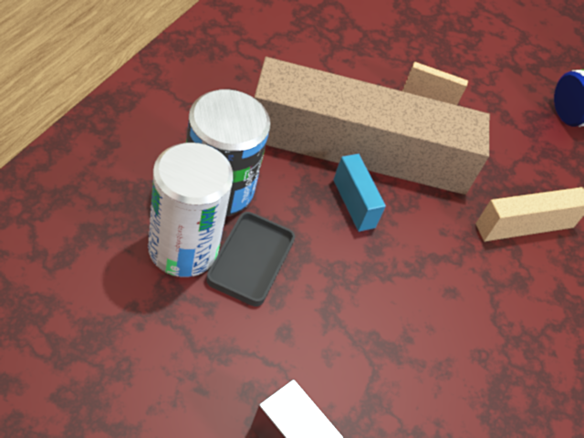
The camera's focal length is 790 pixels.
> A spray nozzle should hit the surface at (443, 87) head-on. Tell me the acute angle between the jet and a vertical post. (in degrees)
90
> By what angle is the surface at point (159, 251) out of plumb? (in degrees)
0
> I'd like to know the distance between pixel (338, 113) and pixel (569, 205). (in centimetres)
25.9
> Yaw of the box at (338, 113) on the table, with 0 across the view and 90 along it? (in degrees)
9
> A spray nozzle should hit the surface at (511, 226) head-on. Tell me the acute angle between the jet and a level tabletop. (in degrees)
0
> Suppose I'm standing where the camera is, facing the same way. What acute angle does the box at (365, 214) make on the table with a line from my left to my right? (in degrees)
69
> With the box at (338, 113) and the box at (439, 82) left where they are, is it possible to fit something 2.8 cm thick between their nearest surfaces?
yep
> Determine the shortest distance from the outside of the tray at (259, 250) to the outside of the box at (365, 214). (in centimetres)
7.0
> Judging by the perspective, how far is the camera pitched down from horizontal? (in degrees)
53
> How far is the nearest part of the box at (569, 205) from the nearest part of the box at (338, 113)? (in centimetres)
3.8
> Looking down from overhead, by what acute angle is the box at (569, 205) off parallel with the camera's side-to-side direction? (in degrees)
16
